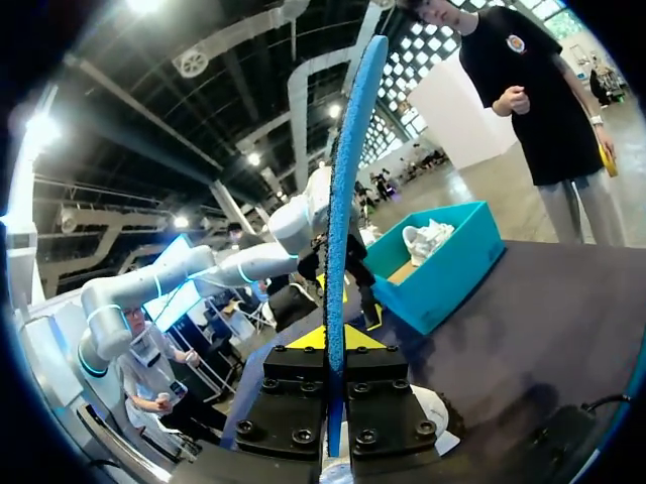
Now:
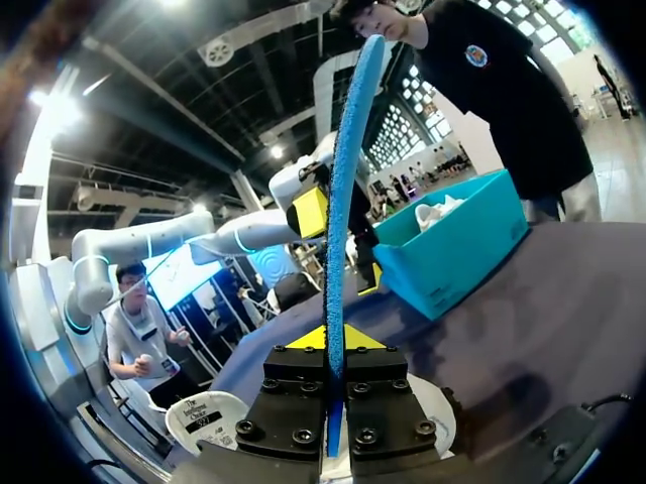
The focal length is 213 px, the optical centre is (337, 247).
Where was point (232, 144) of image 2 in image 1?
[210, 154]
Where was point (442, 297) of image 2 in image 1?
[432, 318]
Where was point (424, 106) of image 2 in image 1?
[398, 103]
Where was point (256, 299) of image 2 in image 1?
[248, 311]
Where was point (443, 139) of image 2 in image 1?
[419, 135]
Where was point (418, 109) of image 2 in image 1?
[393, 107]
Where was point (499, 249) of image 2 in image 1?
[478, 271]
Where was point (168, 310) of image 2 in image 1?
[164, 331]
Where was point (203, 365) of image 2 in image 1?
[204, 381]
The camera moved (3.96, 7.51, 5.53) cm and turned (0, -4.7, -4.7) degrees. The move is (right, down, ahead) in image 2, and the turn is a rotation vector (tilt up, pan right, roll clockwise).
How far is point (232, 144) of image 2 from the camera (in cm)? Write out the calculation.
Same point in image 1: (210, 154)
Lens distortion: too large to triangulate
Depth by eye ≈ 545.6 cm
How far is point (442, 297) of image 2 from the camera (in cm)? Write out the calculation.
Same point in image 1: (432, 318)
Lens distortion: too large to triangulate
Depth by eye ≈ 29.8 cm
